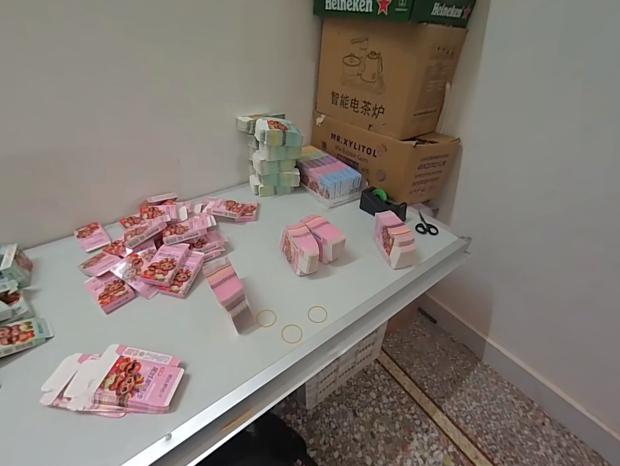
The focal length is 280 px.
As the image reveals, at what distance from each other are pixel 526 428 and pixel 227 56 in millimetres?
1870

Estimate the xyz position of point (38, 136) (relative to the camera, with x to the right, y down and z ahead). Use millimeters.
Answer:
(-771, -273, 797)

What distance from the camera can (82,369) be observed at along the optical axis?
0.508 m

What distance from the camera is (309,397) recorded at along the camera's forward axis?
1026 mm

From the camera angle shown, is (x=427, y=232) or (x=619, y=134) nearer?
(x=619, y=134)

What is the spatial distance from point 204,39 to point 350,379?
1.469 metres

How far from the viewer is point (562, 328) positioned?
1.024m

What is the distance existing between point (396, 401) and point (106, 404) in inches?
41.19

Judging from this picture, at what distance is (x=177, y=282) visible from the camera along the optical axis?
67.3 centimetres

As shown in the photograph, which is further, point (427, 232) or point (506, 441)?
point (506, 441)

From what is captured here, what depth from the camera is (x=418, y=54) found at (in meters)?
0.784

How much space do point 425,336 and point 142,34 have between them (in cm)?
170.9

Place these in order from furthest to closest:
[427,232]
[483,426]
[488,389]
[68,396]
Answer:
[488,389], [483,426], [427,232], [68,396]

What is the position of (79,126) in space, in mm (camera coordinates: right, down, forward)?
(-724, -333, 884)

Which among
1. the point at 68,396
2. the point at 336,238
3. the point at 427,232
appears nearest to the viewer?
the point at 68,396

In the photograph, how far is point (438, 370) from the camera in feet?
4.145

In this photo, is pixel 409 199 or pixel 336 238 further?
pixel 409 199

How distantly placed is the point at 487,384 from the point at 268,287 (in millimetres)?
1169

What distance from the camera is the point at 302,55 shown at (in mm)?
1077

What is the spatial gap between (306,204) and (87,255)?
2.365ft

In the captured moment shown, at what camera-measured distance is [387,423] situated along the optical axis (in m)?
1.071

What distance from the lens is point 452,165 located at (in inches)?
42.12

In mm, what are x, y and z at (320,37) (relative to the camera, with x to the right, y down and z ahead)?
(37, -711, 1023)
